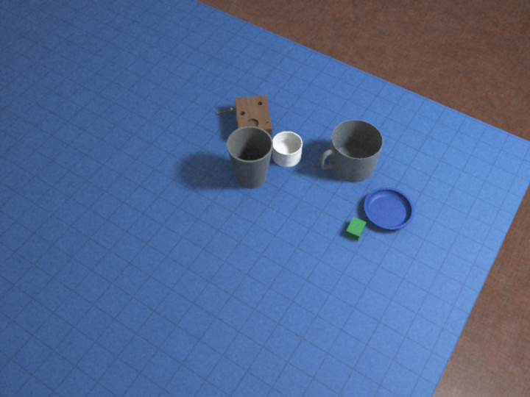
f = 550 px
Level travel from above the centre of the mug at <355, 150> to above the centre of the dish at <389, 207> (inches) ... 5.0
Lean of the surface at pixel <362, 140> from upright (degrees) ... 3
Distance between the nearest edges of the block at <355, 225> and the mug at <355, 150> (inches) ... 3.5
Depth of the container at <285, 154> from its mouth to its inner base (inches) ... 1.3
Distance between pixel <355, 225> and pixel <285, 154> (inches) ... 7.6
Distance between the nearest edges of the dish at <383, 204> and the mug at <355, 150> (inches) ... 1.4
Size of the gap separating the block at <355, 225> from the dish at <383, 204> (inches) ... 0.4
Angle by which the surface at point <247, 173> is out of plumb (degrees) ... 7
